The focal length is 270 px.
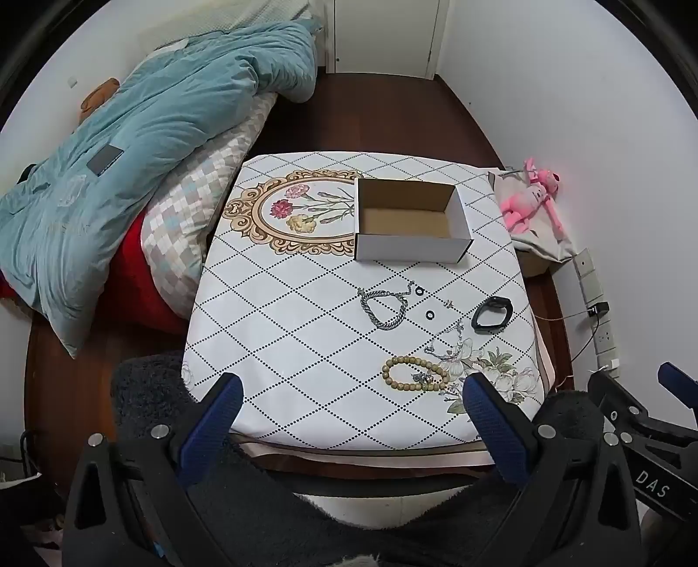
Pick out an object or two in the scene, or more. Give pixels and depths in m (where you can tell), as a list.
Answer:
- thin silver necklace (449, 343)
- teal quilt (130, 144)
- patterned table (283, 332): 0.378 m
- black wristband (493, 314): 0.396 m
- pink plush toy (530, 196): 0.766 m
- wooden bead bracelet (415, 375)

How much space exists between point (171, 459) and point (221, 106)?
2.276 feet

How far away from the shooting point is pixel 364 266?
42.4cm

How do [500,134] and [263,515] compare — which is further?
[500,134]

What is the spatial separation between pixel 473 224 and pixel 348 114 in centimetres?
133.6

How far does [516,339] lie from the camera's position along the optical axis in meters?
0.377

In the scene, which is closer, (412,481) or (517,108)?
(412,481)

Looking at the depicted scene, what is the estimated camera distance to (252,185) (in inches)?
19.56

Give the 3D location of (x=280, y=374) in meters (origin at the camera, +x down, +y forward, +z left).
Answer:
(0.109, 0.353, 0.098)

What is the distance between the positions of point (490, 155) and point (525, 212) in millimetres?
643

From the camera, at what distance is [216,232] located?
1.475 ft

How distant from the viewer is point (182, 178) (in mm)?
462

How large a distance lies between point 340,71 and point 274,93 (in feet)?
4.903

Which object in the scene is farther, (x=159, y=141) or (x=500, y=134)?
(x=500, y=134)

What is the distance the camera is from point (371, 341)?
0.376m

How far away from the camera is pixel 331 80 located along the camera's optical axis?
1.610 meters

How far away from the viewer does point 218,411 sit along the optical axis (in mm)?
82

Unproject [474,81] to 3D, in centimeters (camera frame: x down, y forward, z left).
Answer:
(-135.2, 113.8, -77.7)
